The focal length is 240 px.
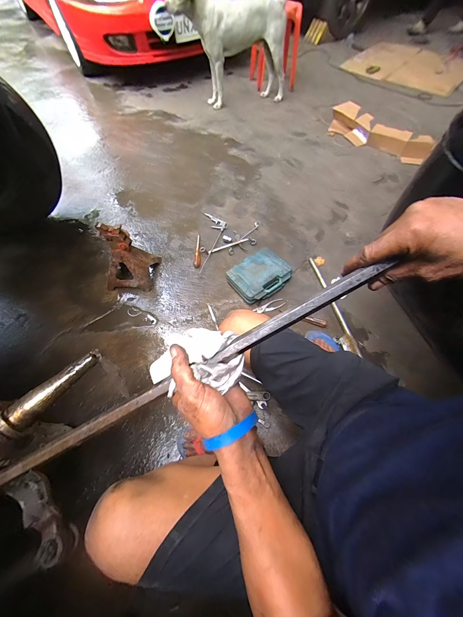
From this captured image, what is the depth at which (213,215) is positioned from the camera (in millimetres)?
1206

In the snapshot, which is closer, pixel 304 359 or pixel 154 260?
pixel 304 359

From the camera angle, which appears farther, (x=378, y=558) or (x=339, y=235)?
(x=339, y=235)

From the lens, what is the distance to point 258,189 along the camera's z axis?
51.05 inches

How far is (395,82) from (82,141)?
7.325 feet

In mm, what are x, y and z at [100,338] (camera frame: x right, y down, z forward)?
(-494, 113, 898)

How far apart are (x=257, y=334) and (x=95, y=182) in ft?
5.017

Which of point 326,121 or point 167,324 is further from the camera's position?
point 326,121

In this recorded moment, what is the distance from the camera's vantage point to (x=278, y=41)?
4.894 ft

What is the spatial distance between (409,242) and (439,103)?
2.441 metres

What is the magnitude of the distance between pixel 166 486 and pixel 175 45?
8.205ft

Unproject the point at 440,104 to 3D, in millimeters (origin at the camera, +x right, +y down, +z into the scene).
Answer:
(1505, -1472, 1714)

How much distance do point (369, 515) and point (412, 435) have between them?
0.314 ft

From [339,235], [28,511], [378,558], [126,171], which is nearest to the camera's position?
[378,558]

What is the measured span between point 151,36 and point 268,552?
2.570 m

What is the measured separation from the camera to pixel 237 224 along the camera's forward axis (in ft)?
3.875

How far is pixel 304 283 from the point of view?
1.003 m

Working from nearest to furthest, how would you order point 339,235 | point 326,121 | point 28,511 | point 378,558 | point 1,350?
point 378,558 < point 28,511 < point 1,350 < point 339,235 < point 326,121

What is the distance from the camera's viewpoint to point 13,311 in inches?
37.63

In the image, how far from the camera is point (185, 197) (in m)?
1.284

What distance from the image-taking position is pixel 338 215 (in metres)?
1.188

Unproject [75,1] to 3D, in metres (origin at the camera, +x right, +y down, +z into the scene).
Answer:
(-0.971, -1.906, 1.476)

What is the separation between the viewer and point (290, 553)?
25.0cm
